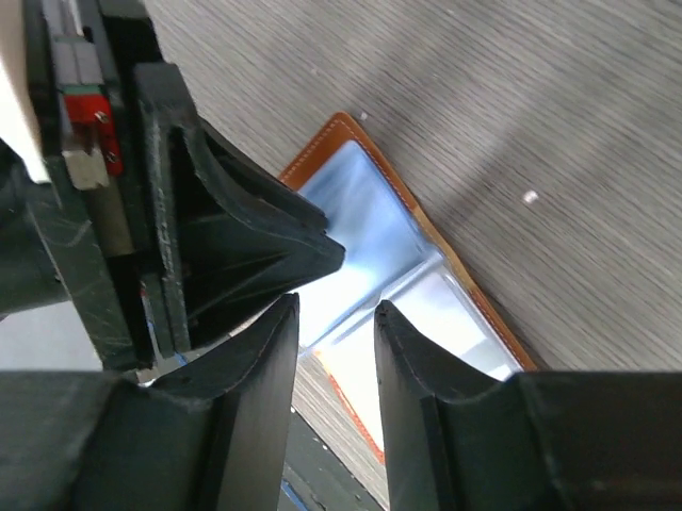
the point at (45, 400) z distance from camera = 3.3 centimeters
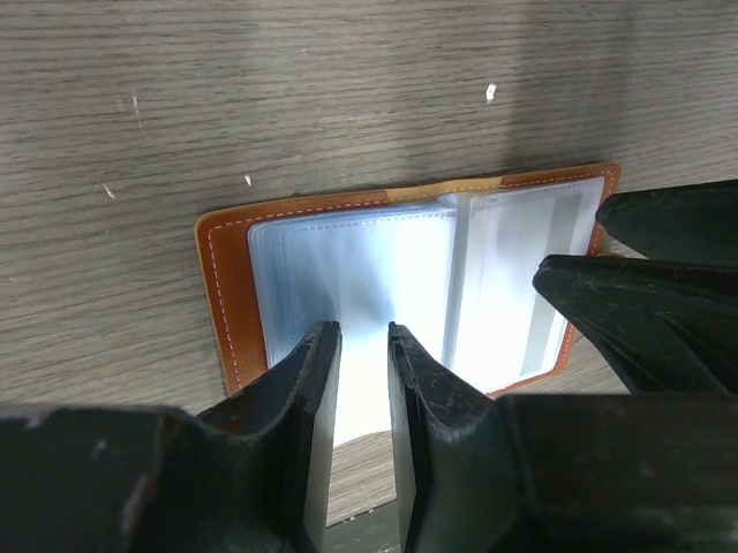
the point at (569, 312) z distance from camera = 14.4 centimeters
